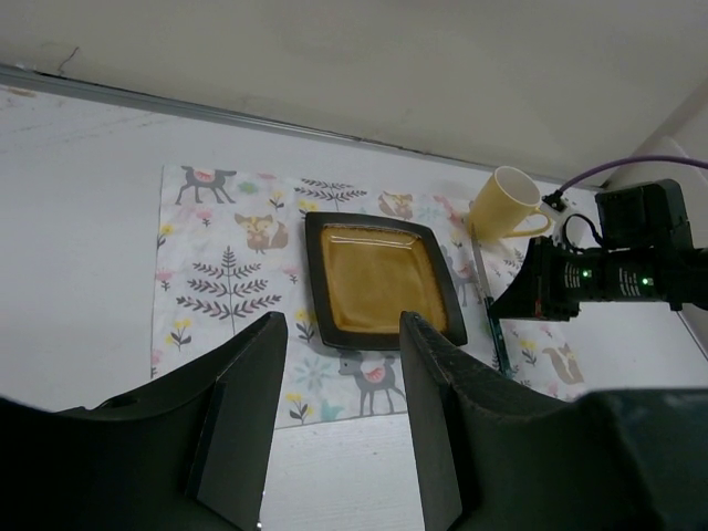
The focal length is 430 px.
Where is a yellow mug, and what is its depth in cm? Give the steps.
Position in the image: (510, 198)
Edge pixels: (503, 166), (510, 235)
Size in pixels = sqrt((510 - 503)**2 + (235 - 166)**2) = 69 px
Actual size ~ 10.7 cm
Distance = focal length * actual size / size in pixels = 430 * 10.7 / 69 = 66.7 cm
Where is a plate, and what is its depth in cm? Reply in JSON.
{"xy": [377, 268], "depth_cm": 57.5}
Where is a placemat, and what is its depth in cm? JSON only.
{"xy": [232, 260], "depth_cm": 50.8}
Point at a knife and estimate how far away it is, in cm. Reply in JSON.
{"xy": [498, 336], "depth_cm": 57.4}
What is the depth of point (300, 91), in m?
0.67
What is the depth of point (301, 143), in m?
0.68
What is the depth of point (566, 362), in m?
0.60
